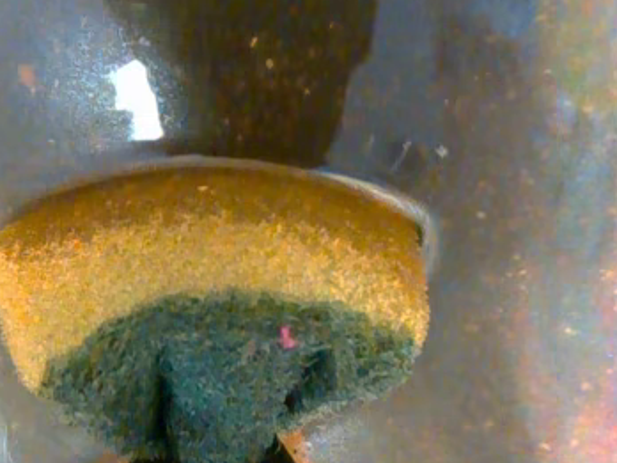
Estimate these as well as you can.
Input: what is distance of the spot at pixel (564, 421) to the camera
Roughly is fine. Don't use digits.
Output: eleven centimetres
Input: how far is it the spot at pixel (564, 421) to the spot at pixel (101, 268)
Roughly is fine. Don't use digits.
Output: eight centimetres
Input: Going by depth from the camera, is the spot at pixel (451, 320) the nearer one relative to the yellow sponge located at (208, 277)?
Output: no
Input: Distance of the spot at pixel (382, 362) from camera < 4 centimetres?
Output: no
